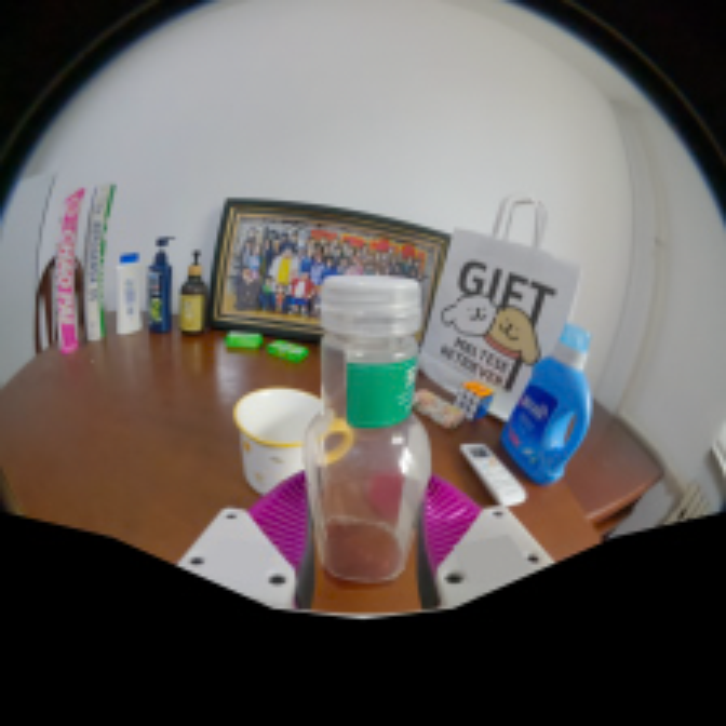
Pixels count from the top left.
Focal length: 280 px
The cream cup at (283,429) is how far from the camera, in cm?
Around 31.9 cm.
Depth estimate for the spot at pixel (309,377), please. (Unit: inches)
Around 21.2 in.
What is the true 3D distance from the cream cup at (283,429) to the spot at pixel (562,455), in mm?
Around 391 mm.
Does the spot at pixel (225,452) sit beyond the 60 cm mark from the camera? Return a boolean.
False
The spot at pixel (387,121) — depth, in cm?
Around 58.0 cm.
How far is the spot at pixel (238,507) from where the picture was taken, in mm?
Around 242 mm.
